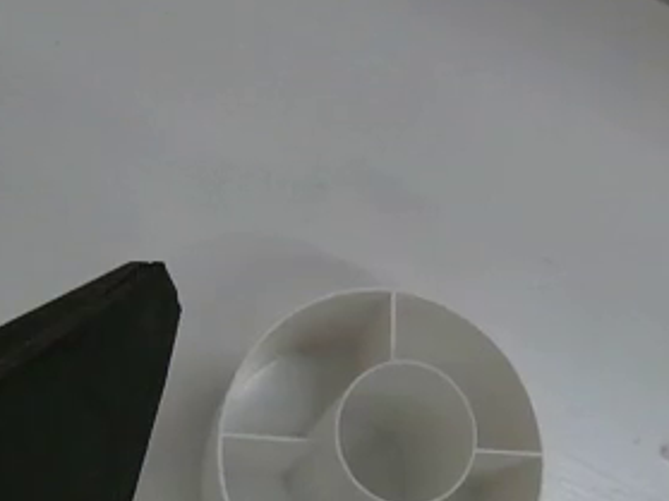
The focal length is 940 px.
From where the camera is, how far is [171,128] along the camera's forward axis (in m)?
0.567

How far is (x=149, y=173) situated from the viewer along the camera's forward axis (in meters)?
0.551

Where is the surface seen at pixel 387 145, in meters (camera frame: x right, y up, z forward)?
(0.034, 0.067, 0.598)

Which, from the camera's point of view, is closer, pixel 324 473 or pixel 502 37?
pixel 324 473

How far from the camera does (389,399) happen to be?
1.377 ft

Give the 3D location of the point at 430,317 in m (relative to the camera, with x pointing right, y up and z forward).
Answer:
(0.047, -0.032, 0.460)

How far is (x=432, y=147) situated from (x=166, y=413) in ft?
0.767

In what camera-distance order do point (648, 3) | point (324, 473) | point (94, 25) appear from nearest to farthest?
point (324, 473) → point (94, 25) → point (648, 3)

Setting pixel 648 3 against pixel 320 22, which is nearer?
pixel 320 22

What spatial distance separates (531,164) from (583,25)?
144mm

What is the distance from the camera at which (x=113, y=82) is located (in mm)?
570

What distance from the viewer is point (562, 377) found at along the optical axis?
0.558 meters

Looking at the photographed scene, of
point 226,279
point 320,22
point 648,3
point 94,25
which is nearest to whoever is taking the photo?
point 226,279

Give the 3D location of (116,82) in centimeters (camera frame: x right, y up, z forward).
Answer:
(-12.5, 9.9, 57.0)

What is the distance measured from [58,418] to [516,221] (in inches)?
19.74

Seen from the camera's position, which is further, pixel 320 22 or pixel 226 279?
pixel 320 22

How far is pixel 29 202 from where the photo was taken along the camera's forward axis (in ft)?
1.733

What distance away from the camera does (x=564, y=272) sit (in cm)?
59.0

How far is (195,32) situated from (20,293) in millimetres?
194

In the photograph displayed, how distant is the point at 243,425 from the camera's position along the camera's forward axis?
0.497m

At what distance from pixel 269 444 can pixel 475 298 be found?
7.64 inches

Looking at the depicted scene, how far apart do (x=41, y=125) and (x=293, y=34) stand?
6.52 inches

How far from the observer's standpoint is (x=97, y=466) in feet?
0.427
